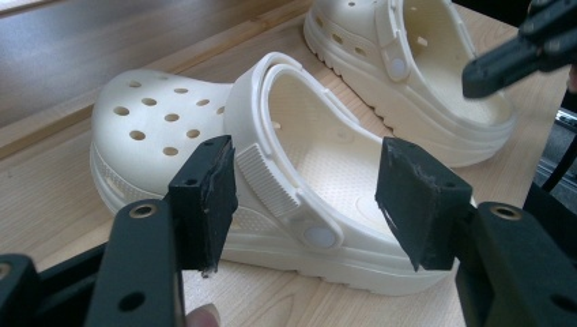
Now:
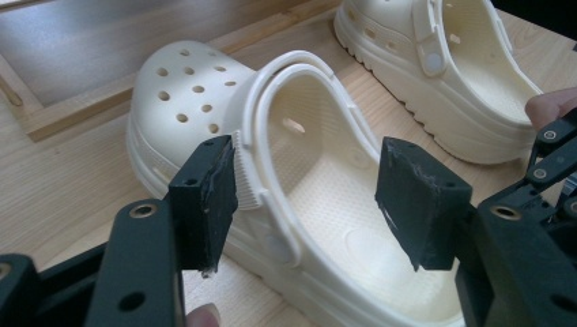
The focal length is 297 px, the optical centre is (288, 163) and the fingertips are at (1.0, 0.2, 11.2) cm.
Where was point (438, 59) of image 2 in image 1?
[402, 64]
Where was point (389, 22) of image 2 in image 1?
[355, 28]
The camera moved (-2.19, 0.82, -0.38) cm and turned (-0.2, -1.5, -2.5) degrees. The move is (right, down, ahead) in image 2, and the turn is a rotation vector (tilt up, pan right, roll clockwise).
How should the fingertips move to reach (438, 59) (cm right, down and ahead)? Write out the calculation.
Match in image 1: (402, 64)
Lens distortion: small
Without the rotation = (402, 64) rotated by (0.2, 1.5, 2.5) degrees = (415, 67)
Disparity in x = 415 - 438 = -23 px
Pixels from centre = 415 - 288 = 127 px
Depth = (focal length * move right - pixels from centre * move ahead) / disparity = (297 * (-2.19) - 127 * (-0.38)) / (-23) = (-650.43 - (-48.26)) / (-23) = -602.17 / (-23) = 26.2 cm
Right of the camera ~ 13.4 cm
Down from the camera ~ -9.3 cm
Offset = (right, down, depth) - fingertips = (13.4, -9.3, 26.2) - (1.0, 0.2, 11.2) = (12.4, -9.5, 15.0) cm
If I closed now, would that point be between the fingertips? no
